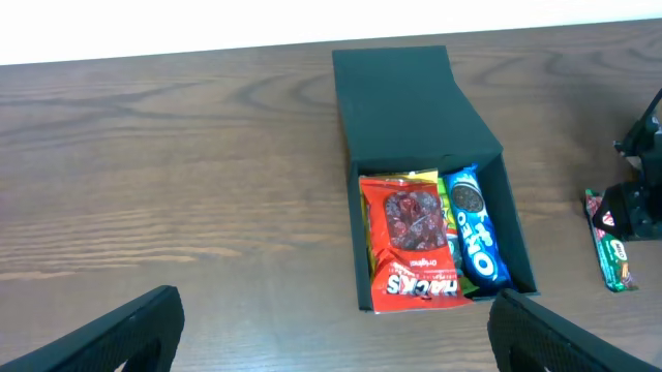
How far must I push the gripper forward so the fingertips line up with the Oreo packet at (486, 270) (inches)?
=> 10
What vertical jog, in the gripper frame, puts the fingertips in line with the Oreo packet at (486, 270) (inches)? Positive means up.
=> -8
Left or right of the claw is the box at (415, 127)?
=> right
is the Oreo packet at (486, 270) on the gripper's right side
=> Yes
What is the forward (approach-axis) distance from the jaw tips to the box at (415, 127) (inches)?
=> 15
